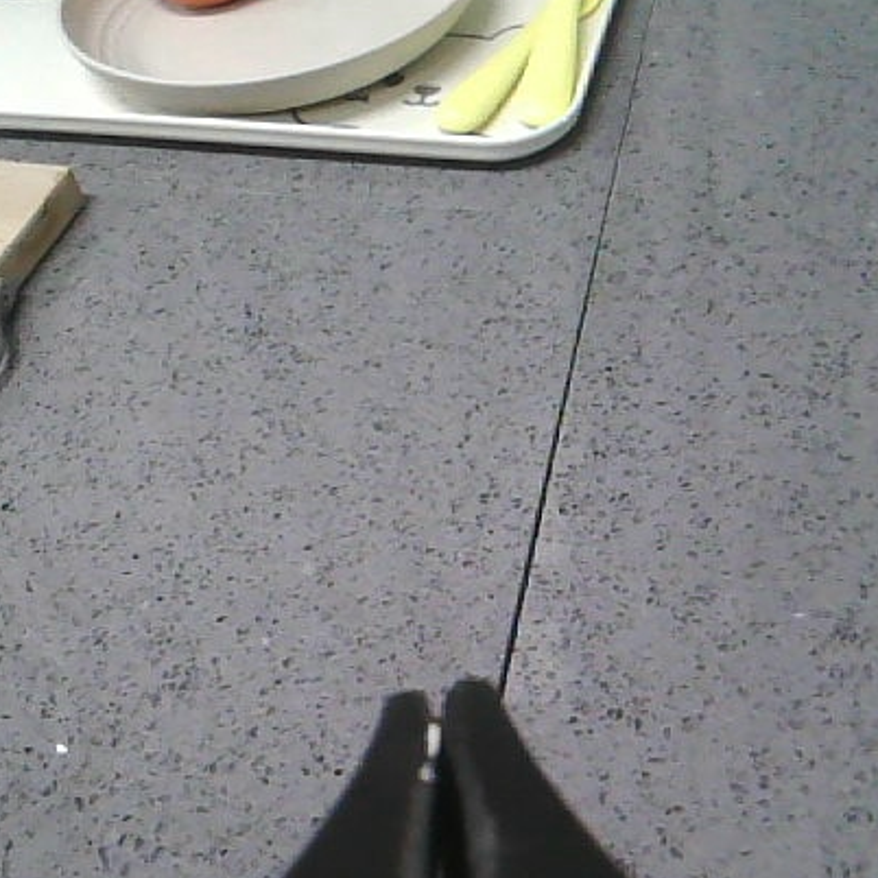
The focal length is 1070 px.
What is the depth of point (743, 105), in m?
0.44
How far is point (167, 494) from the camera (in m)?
0.34
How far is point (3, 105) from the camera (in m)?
0.50
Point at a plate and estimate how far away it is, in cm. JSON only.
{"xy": [302, 40], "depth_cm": 50.9}
